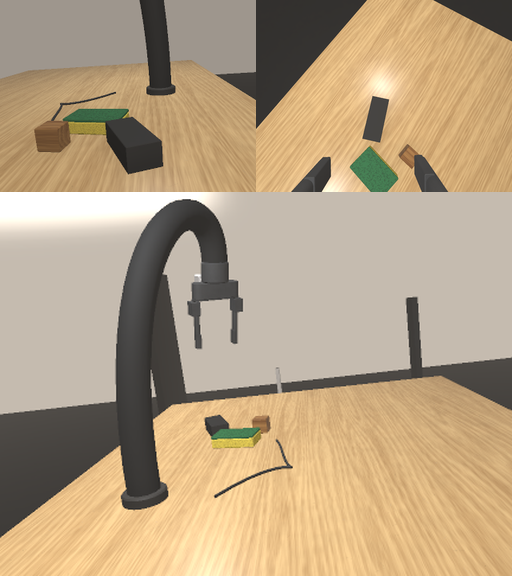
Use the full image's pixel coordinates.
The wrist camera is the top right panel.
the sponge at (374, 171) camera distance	36 centimeters
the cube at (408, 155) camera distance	36 centimeters
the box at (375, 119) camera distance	38 centimeters
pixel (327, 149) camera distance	40 centimeters
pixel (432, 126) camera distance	42 centimeters
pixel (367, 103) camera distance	43 centimeters
